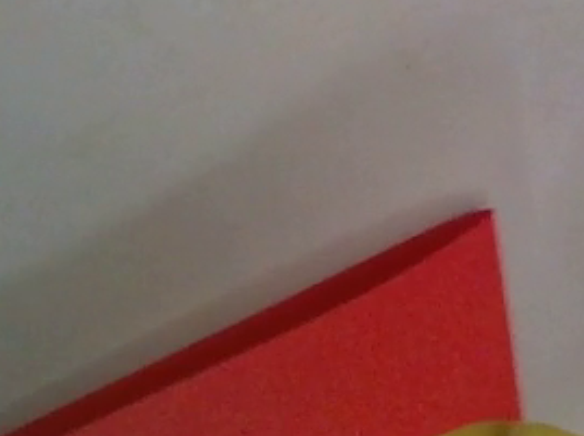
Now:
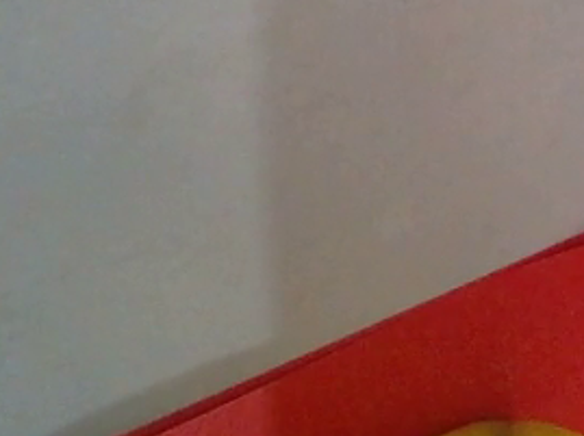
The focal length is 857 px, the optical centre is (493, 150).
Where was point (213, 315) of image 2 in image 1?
[121, 296]
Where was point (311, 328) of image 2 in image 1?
[190, 314]
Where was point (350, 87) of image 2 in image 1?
[230, 144]
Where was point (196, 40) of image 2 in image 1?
[128, 105]
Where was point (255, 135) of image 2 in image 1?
[161, 172]
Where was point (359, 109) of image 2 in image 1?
[236, 160]
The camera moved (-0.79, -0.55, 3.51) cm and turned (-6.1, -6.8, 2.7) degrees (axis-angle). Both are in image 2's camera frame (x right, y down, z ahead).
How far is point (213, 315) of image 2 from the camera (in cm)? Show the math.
In image 1: (121, 296)
Lens distortion: small
Corrected for the turn = (121, 296) rotated by (6.1, 6.8, -2.7) degrees = (245, 213)
Parallax in y = 213 - 315 = -102 px
Pixels from centre = 213 - 150 = 63 px
Depth = (focal length * move down - pixels from centre * move ahead) / parallax = (857 * (-0.55) - 63 * 3.51) / (-102) = (-471.35 - 221.13) / (-102) = -692.48 / (-102) = 6.8 cm
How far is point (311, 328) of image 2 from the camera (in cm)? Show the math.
In image 1: (190, 314)
Lens distortion: small
Corrected for the turn = (190, 314) rotated by (6.1, 6.8, -2.7) degrees = (309, 228)
Parallax in y = 228 - 328 = -100 px
Pixels from centre = 228 - 150 = 78 px
Depth = (focal length * move down - pixels from centre * move ahead) / parallax = (857 * (-0.55) - 78 * 3.51) / (-100) = (-471.35 - 273.78) / (-100) = -745.13 / (-100) = 7.5 cm
